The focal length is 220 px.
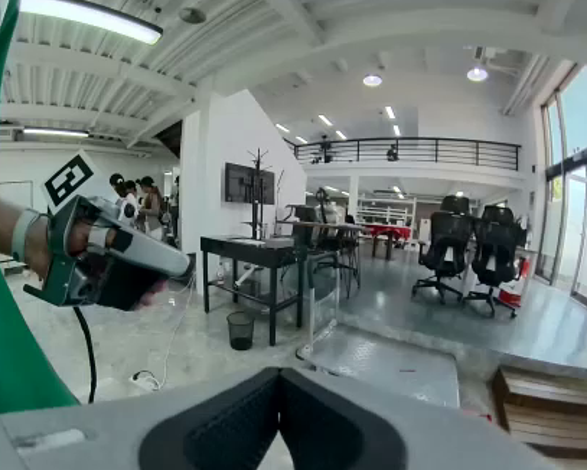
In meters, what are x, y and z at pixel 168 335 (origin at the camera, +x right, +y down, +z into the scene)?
(-1.151, 0.899, 1.678)

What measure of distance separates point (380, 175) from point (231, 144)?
493.5 cm

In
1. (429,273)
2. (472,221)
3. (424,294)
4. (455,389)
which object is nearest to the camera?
(455,389)

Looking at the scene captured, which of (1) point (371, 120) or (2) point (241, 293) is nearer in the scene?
(2) point (241, 293)

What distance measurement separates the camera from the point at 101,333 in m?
1.484

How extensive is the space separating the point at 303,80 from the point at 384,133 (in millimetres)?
3276

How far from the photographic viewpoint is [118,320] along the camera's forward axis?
69.47 inches

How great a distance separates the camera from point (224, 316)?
2.172 meters

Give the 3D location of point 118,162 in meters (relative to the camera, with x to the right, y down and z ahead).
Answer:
(-4.080, -1.851, 4.240)

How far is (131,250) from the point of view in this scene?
187 millimetres

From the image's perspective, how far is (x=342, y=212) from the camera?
4723 millimetres

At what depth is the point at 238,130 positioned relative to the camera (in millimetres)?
3892

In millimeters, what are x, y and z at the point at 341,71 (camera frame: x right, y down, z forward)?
(1529, -5197, 6138)

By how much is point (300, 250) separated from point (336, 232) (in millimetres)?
1286

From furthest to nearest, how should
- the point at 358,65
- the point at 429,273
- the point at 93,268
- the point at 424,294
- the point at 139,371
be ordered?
1. the point at 358,65
2. the point at 429,273
3. the point at 424,294
4. the point at 139,371
5. the point at 93,268

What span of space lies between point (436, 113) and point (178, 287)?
8.218m

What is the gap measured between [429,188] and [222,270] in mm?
7055

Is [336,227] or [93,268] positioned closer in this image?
[93,268]

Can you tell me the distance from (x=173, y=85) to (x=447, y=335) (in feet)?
13.400

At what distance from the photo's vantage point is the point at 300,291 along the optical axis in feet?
6.756

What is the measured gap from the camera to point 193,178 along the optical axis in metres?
3.072

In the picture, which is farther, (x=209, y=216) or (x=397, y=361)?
(x=209, y=216)

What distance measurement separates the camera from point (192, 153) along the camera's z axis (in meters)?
3.072
